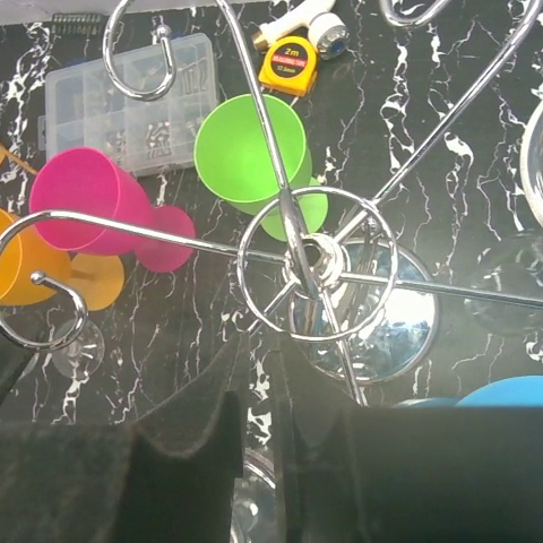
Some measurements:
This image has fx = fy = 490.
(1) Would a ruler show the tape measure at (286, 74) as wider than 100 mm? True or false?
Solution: false
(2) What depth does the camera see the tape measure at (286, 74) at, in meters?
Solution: roughly 0.517 m
